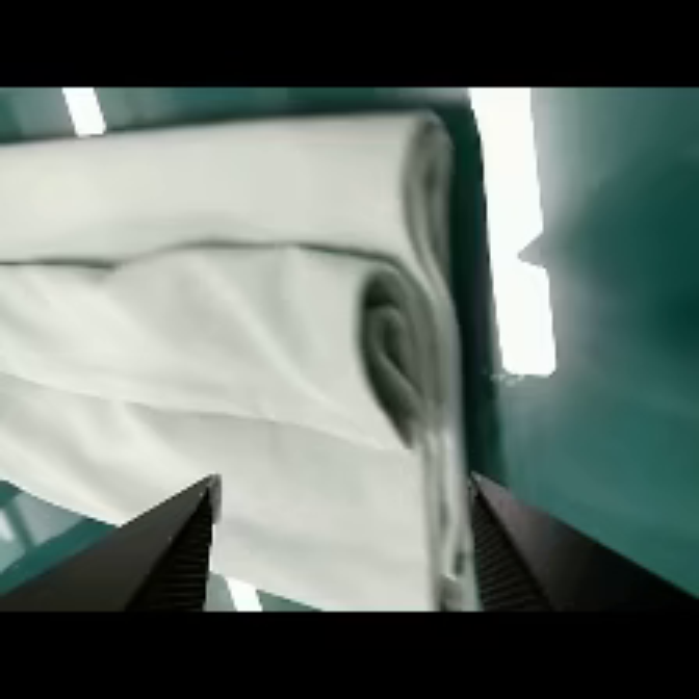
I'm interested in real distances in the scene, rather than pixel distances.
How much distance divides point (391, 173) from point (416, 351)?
5.4cm

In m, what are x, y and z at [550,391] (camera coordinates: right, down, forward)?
(0.078, 0.001, 0.224)

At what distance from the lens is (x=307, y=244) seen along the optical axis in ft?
0.739

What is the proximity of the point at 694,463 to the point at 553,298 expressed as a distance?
63 millimetres

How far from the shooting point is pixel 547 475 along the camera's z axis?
240 millimetres

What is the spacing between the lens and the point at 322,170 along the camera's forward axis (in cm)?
21.0

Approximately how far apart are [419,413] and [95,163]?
0.152 m

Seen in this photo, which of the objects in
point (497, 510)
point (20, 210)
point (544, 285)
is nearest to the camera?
point (497, 510)

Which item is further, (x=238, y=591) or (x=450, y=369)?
(x=238, y=591)

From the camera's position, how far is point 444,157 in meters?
0.204

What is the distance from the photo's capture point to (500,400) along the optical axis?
23.7cm

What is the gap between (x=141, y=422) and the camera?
0.328 meters

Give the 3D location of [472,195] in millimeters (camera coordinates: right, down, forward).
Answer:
(50, -57, 210)

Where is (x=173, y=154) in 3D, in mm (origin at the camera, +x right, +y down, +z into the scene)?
(-44, -79, 242)

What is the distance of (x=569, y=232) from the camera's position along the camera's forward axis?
0.198 m

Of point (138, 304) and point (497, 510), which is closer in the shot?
point (497, 510)

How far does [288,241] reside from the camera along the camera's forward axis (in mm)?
229

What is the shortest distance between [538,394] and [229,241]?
0.114 m

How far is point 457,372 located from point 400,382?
21 millimetres

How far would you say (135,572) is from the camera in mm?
119

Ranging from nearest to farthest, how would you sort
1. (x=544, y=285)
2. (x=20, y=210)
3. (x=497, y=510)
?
(x=497, y=510) < (x=544, y=285) < (x=20, y=210)

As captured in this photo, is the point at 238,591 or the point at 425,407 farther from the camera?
the point at 238,591

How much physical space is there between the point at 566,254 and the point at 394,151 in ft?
0.185
